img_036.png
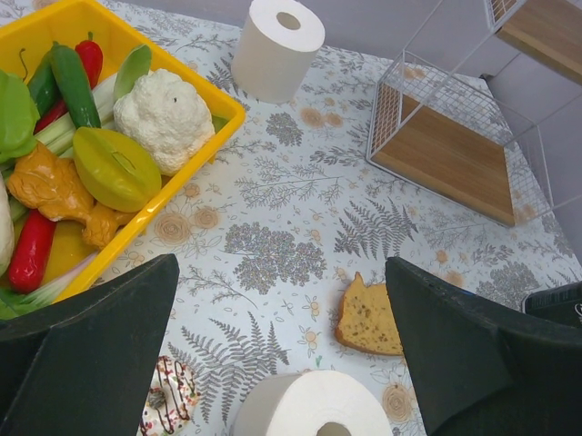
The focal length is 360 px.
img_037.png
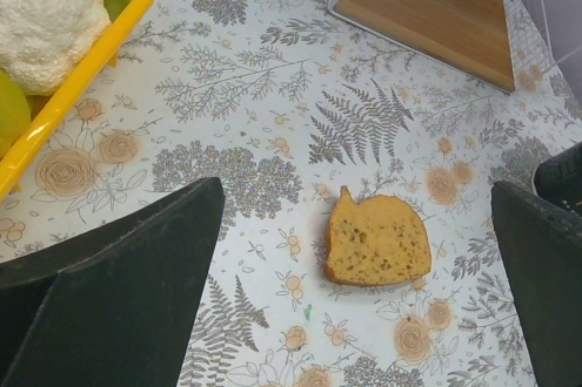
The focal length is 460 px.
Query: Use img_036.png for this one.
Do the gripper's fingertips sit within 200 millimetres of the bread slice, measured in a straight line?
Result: No
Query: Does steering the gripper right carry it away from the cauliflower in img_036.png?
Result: Yes
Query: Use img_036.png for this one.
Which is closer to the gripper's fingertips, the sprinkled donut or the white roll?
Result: The sprinkled donut
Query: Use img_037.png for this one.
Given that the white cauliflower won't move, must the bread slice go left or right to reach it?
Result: Left
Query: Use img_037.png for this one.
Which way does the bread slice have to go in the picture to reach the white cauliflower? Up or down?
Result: Up
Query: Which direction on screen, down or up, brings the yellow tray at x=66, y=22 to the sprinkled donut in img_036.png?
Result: Down
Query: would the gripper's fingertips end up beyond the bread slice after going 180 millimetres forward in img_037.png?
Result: Yes
